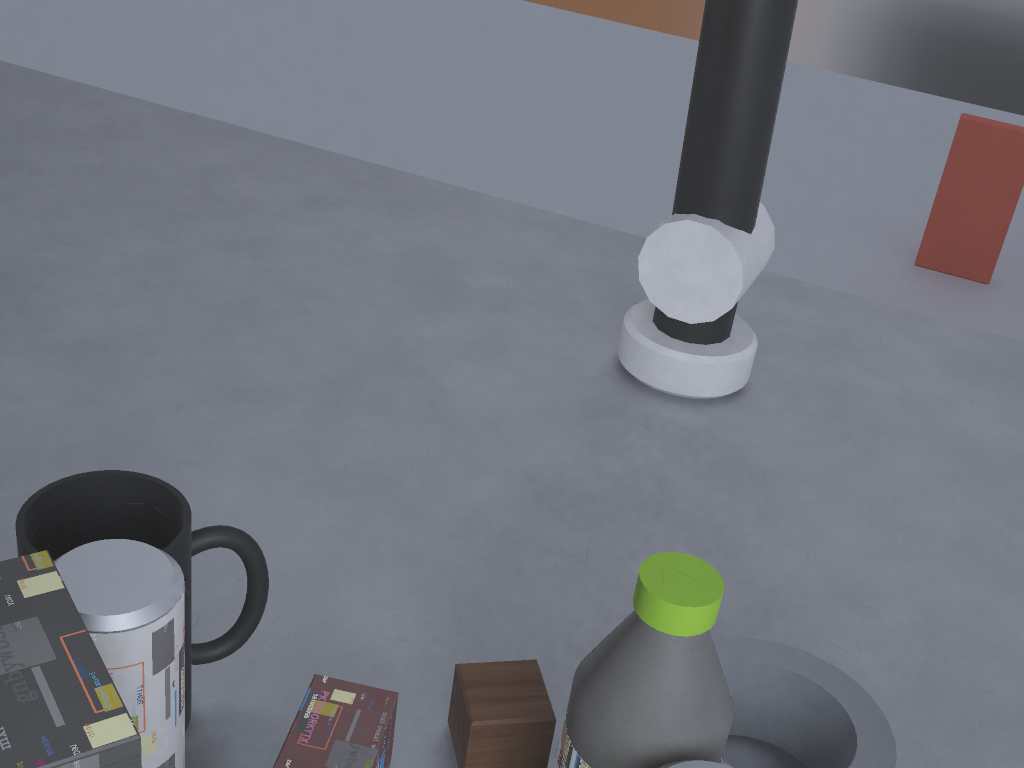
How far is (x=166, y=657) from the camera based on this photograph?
0.491 metres

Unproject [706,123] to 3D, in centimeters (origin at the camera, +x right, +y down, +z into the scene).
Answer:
(12.8, -17.1, 85.2)

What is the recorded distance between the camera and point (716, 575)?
456 mm

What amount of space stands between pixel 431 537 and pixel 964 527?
1.132 feet

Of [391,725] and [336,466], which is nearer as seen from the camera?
[391,725]

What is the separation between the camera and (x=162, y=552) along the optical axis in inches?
19.81

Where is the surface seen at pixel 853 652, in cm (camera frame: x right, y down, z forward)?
(18.7, 14.7, 71.1)

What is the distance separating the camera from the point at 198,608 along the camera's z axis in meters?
0.675

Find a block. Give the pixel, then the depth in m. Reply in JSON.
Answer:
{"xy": [501, 715], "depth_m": 0.582}

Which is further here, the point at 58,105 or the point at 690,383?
the point at 58,105

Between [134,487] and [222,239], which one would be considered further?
[222,239]

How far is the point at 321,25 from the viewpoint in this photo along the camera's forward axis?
433.9 cm

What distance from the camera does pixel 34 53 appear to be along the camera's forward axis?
147.07 inches

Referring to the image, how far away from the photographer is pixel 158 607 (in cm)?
47.9

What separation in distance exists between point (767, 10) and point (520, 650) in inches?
16.69

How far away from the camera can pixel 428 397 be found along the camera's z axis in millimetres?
884

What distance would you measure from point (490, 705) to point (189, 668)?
13.8 cm

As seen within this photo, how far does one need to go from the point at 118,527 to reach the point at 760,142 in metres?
0.489
